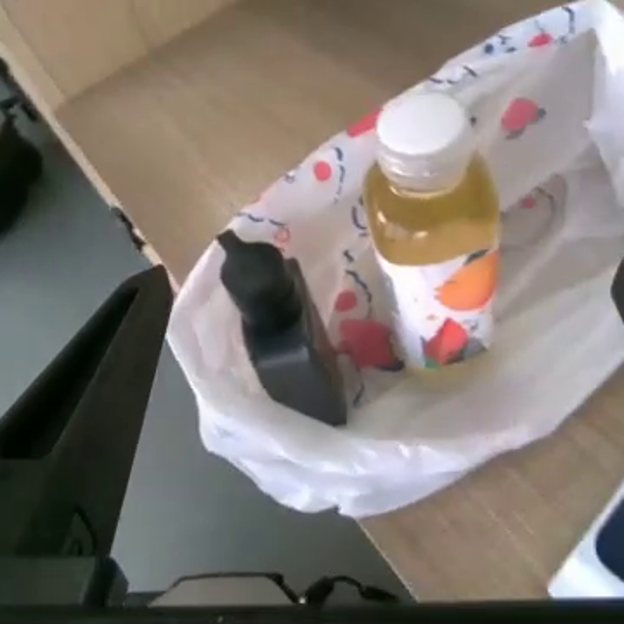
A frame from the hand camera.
How wide do my fingers need to spread to hold the bottle at pixel column 290, row 352? A rough figure will do.
=> It's about 0.04m across.
Which is nearest the camera out of the bag at pixel column 595, row 115 and the bottle at pixel column 290, row 352?
=> The bottle.
